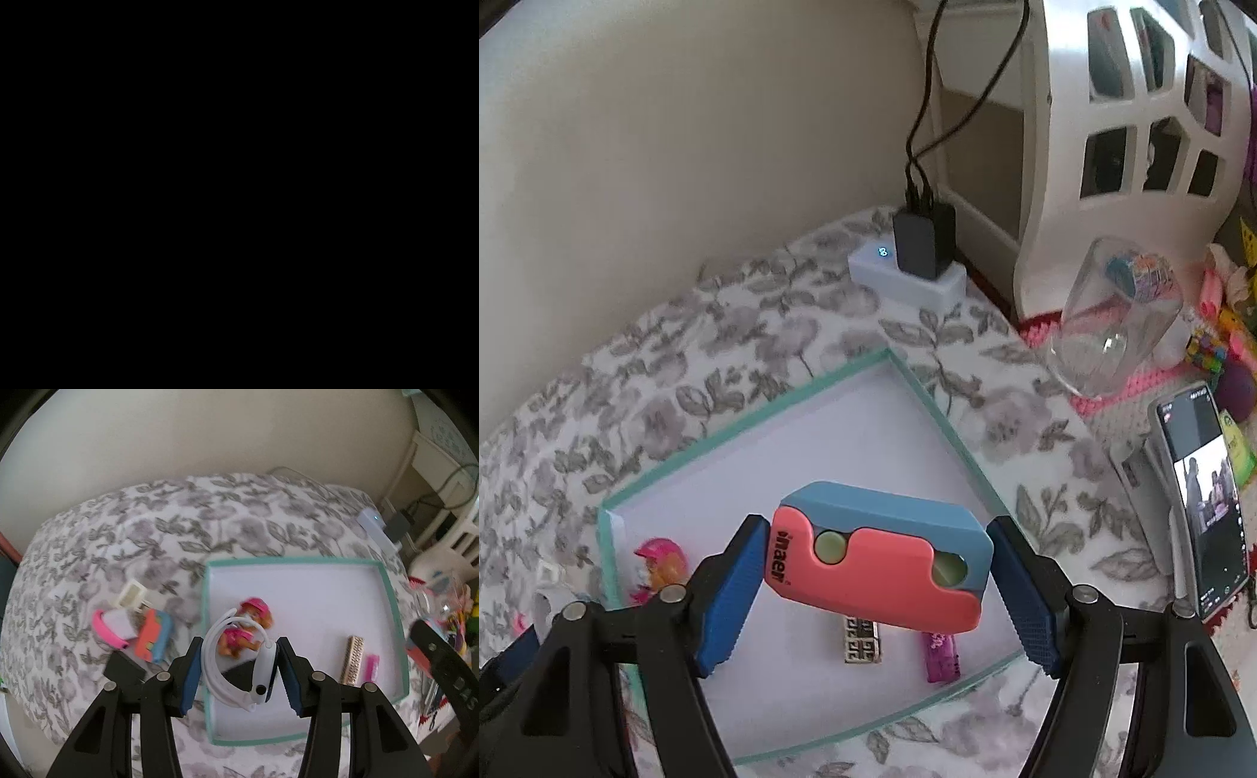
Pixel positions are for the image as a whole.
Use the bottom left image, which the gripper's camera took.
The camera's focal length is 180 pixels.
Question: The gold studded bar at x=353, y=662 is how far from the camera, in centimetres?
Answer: Around 19.5 cm.

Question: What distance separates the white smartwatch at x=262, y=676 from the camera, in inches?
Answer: Its depth is about 3.5 in.

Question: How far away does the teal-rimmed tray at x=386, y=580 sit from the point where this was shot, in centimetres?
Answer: Around 23.4 cm.

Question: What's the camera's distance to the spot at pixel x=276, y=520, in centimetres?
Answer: It's roughly 31.0 cm from the lens.

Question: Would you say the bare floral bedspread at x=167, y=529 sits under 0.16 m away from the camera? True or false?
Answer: false

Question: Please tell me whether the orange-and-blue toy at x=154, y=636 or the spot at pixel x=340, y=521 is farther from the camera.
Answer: The spot at pixel x=340, y=521, I'd say.

